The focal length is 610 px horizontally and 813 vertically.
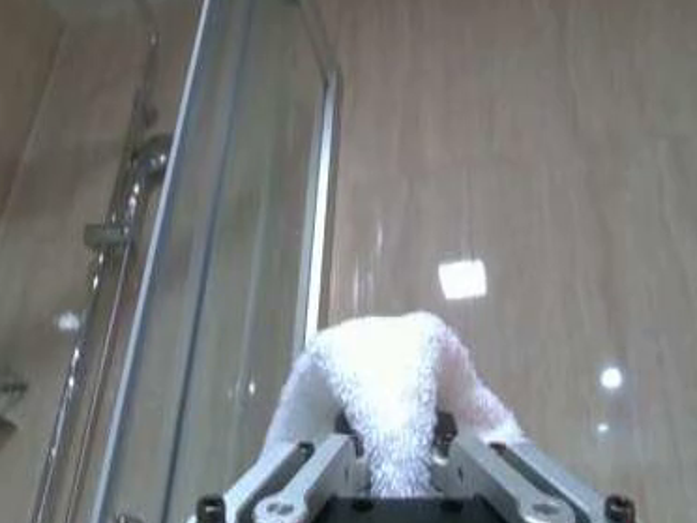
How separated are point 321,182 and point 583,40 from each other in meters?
0.607

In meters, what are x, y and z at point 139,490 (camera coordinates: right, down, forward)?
(-0.231, 0.189, 0.685)

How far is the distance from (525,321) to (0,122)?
1323mm

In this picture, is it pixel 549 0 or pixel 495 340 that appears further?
pixel 549 0

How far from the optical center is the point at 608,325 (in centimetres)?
102.7

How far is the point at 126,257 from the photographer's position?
4.464ft

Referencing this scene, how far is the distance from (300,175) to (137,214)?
405 millimetres

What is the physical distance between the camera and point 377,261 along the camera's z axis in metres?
1.204

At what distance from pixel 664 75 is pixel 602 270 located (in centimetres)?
36.4

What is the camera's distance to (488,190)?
119.6 cm

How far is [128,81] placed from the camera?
161.0 centimetres

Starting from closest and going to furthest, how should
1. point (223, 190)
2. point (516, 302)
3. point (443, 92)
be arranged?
point (223, 190) < point (516, 302) < point (443, 92)

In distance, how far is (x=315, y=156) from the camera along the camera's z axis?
132.7 cm

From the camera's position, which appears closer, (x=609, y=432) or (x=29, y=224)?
(x=609, y=432)

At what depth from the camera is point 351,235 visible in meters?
1.247

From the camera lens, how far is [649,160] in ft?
3.694

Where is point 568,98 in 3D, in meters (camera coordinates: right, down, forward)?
(0.454, -0.253, 1.228)

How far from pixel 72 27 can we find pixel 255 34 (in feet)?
3.150

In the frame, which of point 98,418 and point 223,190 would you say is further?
point 98,418

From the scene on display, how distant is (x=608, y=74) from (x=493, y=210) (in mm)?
336

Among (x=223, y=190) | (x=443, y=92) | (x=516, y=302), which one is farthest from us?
(x=443, y=92)

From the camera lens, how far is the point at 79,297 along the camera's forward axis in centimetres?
136.2

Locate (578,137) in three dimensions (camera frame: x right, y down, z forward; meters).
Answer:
(0.456, -0.185, 1.185)
